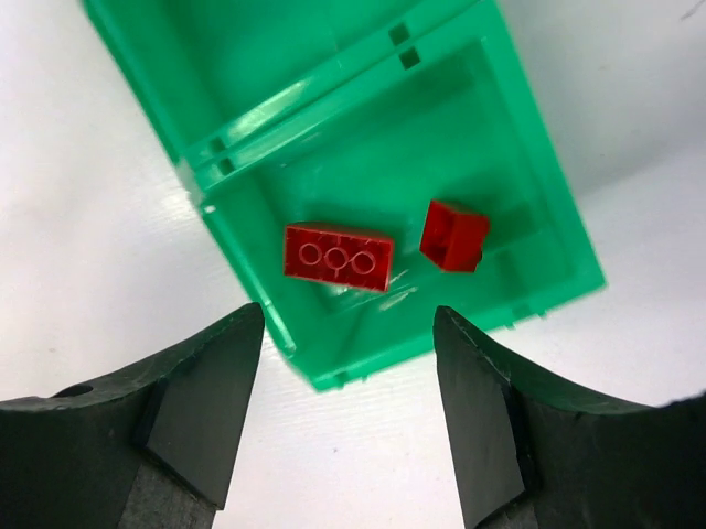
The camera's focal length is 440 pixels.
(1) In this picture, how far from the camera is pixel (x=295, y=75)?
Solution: 0.240 meters
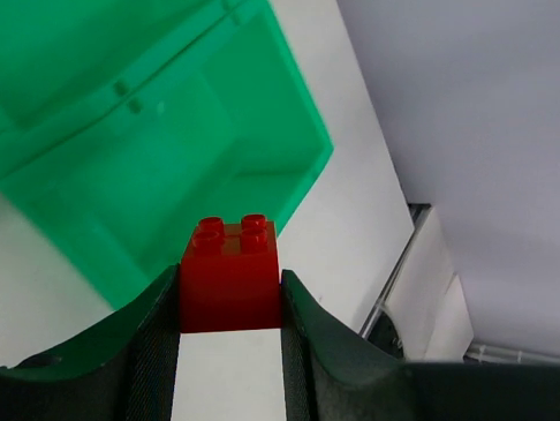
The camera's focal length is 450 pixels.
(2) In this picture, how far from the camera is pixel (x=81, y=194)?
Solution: 0.257 meters
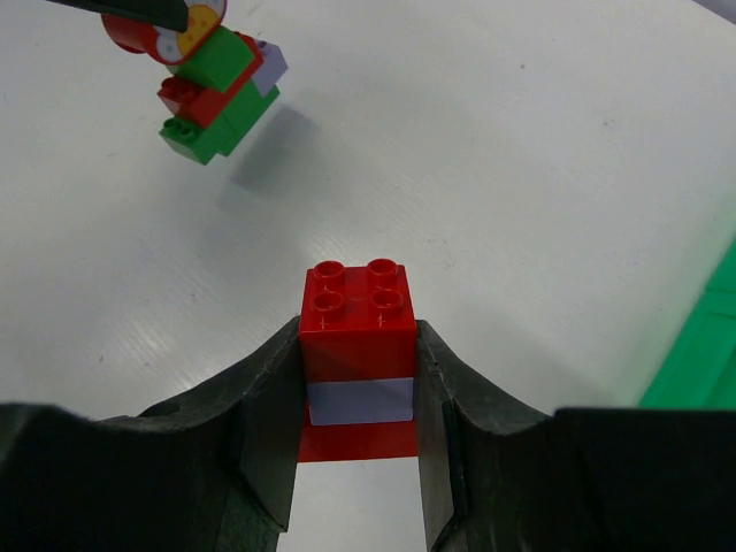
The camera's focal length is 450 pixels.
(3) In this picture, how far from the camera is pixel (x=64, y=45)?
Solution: 0.388 meters
